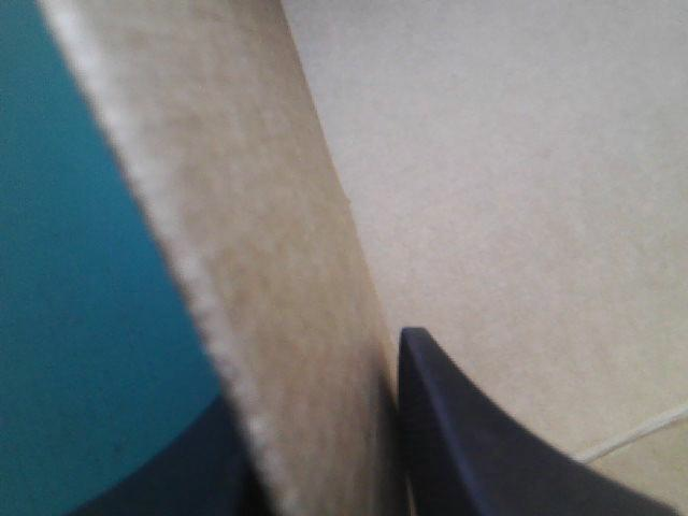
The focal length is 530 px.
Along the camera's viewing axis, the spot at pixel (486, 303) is 30.4cm out.
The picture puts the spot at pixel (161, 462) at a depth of 7.2cm.
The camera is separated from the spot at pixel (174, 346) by 31.5cm.
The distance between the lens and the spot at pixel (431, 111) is 32.1cm.
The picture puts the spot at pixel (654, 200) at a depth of 30.5cm.
